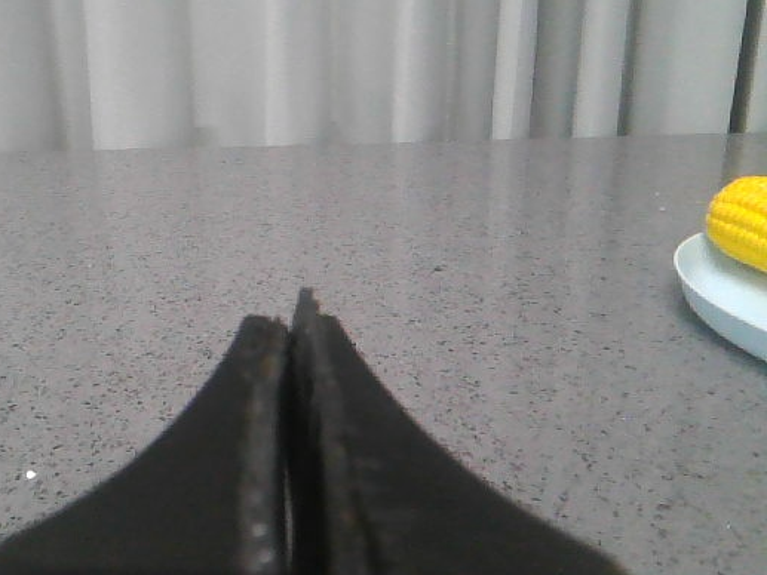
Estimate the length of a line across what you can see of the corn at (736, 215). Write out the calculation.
Real size ~ 4.4 cm
Edges: (736, 180), (736, 258)
Apparent size = 258 - 180 = 78 px
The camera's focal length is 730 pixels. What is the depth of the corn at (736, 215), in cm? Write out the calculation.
Depth = focal length * real size / apparent size = 730 * 4.4 / 78 = 41.2 cm
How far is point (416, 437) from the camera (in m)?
0.081
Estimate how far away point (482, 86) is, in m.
0.755
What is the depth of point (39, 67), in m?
0.744
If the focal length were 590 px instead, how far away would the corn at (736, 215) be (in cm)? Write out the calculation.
Depth = focal length * real size / apparent size = 590 * 4.4 / 78 = 33.3 cm
